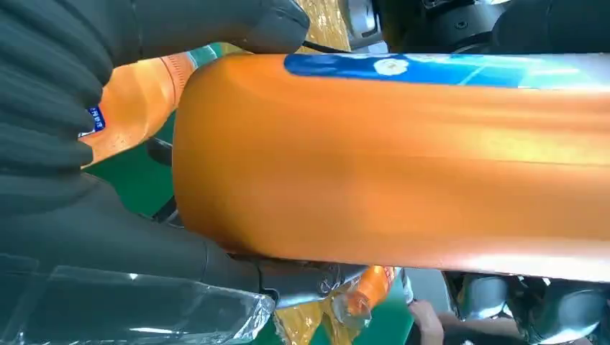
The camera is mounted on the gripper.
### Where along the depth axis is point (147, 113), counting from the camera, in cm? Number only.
23.1

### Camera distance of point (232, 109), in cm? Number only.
10.1

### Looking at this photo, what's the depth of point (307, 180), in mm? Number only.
97

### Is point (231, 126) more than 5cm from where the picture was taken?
Yes

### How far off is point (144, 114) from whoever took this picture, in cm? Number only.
23.0

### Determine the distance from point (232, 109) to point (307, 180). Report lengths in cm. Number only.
3.4

